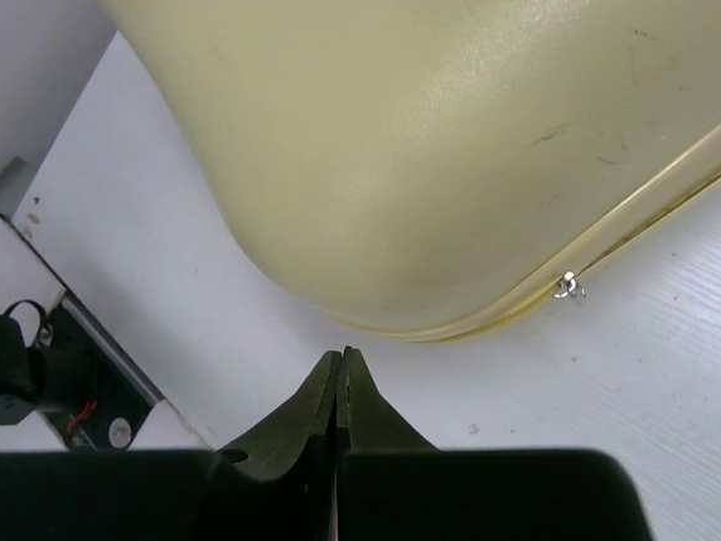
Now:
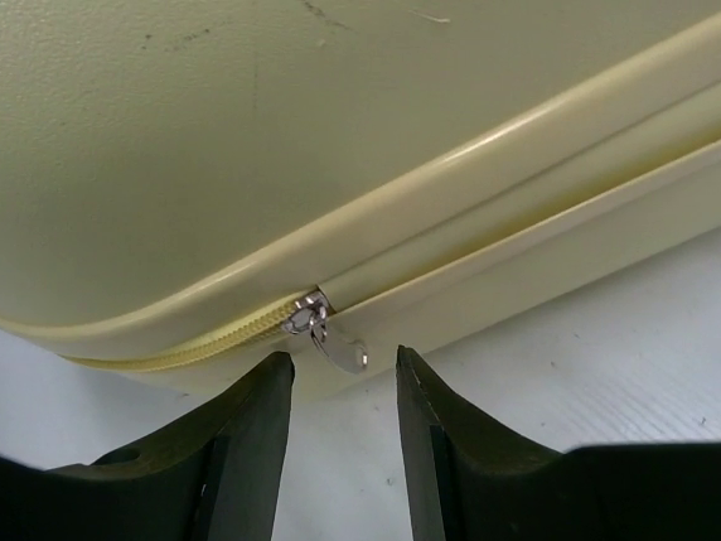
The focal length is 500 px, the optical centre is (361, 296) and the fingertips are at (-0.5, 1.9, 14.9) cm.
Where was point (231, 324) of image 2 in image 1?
[526, 300]
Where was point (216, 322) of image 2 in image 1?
[518, 300]
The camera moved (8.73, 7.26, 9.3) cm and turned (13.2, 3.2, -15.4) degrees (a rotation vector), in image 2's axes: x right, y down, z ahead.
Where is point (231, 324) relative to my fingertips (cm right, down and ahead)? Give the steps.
Same point in image 1: (526, 300)
Lens distortion: small
With the camera's turn undone = (526, 300) rotated by (-13.2, -3.2, 15.4) degrees = (479, 457)
Shift in x = 479 - 231 = 248 px
Pixels from centre = 479 - 361 = 118 px
Depth = (focal length * move right - pixels from centre * move ahead) / shift = (500 * 8.73 - 118 * 9.3) / 248 = (4365 - 1097.4) / 248 = 3267.6 / 248 = 13.2 cm
Right of the camera = (x - centre x) * depth / focal length = (231 - 361) * 13.2 / 500 = -3.4 cm
Down from the camera = (y - centre y) * depth / focal length = (324 - 296) * 13.2 / 500 = 0.7 cm
Offset = (right, down, depth) - fingertips = (-3.4, 0.7, 13.2) - (-0.5, 1.9, 14.9) = (-2.9, -1.2, -1.7) cm
Would the fingertips close on that exact spot? no
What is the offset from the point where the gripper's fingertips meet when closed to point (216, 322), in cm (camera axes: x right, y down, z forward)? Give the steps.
Same point in image 1: (518, 300)
Lens distortion: small
With the camera's turn undone = (518, 300) rotated by (-13.2, -3.2, 15.4) degrees = (471, 455)
Shift in x = 471 - 216 = 255 px
Pixels from centre = 471 - 361 = 110 px
Depth = (focal length * move right - pixels from centre * move ahead) / shift = (500 * 8.73 - 110 * 9.3) / 255 = (4365 - 1023) / 255 = 3342 / 255 = 13.1 cm
Right of the camera = (x - centre x) * depth / focal length = (216 - 361) * 13.1 / 500 = -3.8 cm
Down from the camera = (y - centre y) * depth / focal length = (322 - 296) * 13.1 / 500 = 0.7 cm
Offset = (right, down, depth) - fingertips = (-3.8, 0.7, 13.1) - (-0.5, 1.9, 14.9) = (-3.3, -1.2, -1.8) cm
Would the fingertips close on that exact spot? no
